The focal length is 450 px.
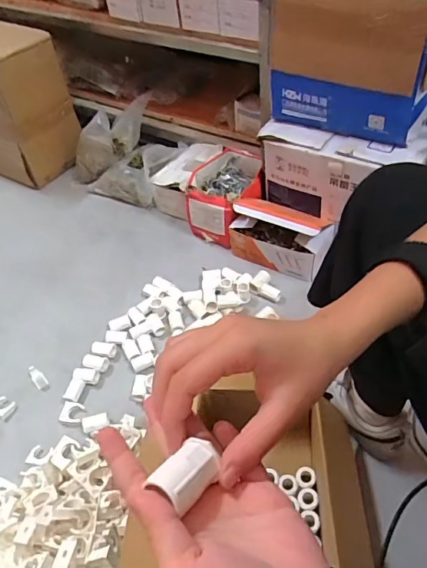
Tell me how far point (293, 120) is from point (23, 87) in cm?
63.9

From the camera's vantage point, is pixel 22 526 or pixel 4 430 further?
pixel 4 430

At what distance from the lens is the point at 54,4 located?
1.05 meters

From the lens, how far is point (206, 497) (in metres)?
0.24

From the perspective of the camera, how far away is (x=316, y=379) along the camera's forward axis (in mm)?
259

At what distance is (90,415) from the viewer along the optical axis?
75.1 cm

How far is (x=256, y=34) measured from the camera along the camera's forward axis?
851mm

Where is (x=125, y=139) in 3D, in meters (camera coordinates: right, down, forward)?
(-0.213, -0.353, 1.100)

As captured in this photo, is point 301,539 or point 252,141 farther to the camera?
point 252,141

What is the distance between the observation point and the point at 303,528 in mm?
222

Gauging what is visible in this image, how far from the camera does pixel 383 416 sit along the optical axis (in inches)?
23.55

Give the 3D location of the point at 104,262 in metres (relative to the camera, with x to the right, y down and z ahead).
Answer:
(-0.241, -0.050, 1.014)

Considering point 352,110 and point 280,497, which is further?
point 352,110

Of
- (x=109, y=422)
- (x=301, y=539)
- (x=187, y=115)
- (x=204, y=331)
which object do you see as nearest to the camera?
(x=301, y=539)

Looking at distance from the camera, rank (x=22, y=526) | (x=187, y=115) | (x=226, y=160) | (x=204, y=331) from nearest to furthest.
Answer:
1. (x=204, y=331)
2. (x=22, y=526)
3. (x=226, y=160)
4. (x=187, y=115)

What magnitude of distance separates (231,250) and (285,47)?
0.41 metres

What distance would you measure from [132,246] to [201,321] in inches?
12.11

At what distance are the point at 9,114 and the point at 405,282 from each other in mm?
1031

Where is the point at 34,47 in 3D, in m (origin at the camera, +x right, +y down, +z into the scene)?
(-0.401, -0.535, 1.022)

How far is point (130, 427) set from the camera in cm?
69.6

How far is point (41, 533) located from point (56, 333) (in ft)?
1.27

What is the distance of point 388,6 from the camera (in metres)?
0.60

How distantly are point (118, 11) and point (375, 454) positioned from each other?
3.271 feet
